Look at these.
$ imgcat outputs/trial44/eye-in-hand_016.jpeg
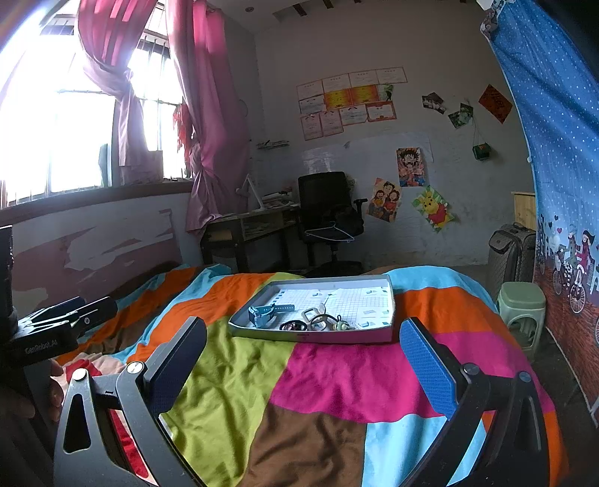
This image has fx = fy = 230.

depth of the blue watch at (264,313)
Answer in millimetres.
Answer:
541 mm
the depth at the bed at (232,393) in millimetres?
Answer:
315 mm
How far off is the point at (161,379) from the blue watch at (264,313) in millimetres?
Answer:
491 mm
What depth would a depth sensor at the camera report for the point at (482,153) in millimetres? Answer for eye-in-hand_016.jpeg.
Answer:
1476 mm
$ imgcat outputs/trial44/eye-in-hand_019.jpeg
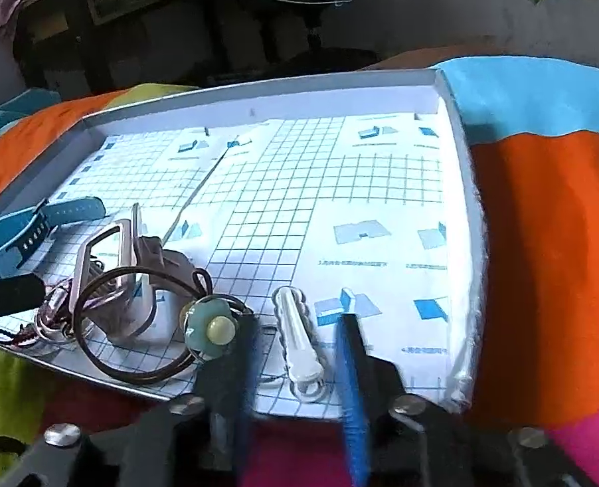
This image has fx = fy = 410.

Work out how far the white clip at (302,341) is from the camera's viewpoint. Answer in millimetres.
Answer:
154 mm
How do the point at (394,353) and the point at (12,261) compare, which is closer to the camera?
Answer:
the point at (394,353)
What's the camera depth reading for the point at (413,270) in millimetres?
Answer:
176 mm
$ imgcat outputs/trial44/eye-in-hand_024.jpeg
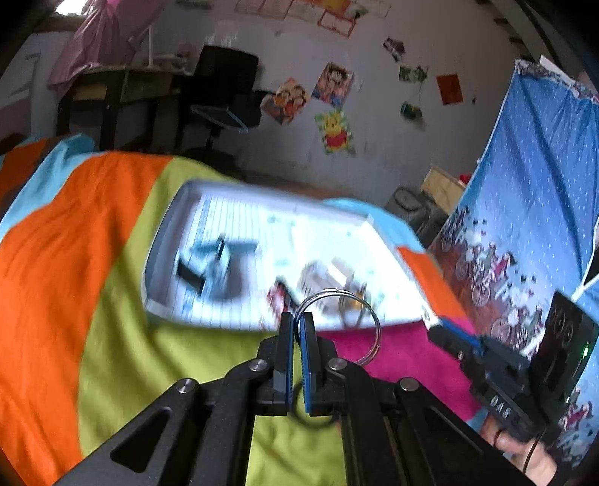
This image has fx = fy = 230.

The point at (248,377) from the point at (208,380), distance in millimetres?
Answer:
125 mm
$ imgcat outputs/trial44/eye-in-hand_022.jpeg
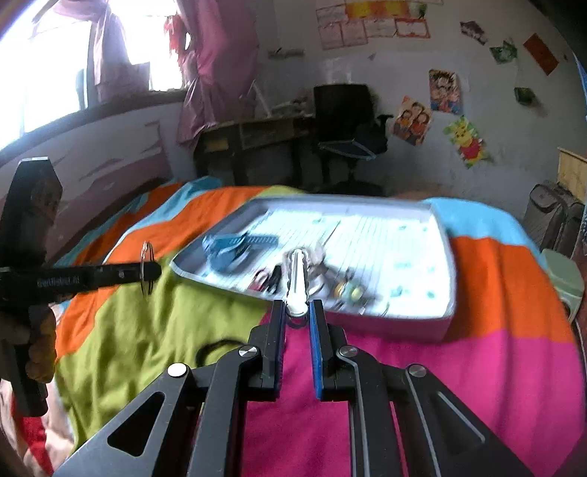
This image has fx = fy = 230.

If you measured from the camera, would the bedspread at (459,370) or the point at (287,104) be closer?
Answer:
the bedspread at (459,370)
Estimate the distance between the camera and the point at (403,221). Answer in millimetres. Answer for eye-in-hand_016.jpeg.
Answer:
2019 mm
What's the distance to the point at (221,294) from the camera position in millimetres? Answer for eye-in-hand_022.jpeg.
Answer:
256 mm
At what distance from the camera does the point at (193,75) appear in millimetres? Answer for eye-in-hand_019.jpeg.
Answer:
1865 mm
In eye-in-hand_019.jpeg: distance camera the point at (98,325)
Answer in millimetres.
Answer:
168 mm
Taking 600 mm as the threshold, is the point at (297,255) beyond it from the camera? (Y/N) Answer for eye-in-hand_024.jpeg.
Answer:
N
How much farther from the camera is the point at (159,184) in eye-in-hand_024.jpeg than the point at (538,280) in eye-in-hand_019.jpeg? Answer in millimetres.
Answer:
188 mm
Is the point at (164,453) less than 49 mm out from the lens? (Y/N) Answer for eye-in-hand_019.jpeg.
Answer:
N
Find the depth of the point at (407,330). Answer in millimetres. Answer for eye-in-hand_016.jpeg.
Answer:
96 mm
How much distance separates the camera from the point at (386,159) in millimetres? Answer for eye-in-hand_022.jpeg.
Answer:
1793 mm
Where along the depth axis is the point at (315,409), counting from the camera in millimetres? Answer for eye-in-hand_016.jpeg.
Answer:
262 mm
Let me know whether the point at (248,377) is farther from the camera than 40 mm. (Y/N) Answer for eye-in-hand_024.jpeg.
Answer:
Y
